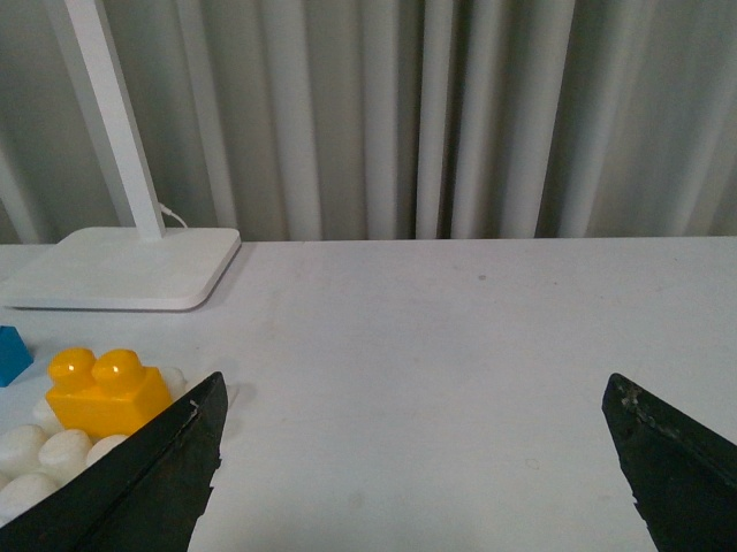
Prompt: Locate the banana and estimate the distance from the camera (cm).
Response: This image doesn't seem to have a banana in it.

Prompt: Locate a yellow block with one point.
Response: (100, 390)

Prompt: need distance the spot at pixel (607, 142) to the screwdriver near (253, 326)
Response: I can't tell, because I don't see any screwdriver.

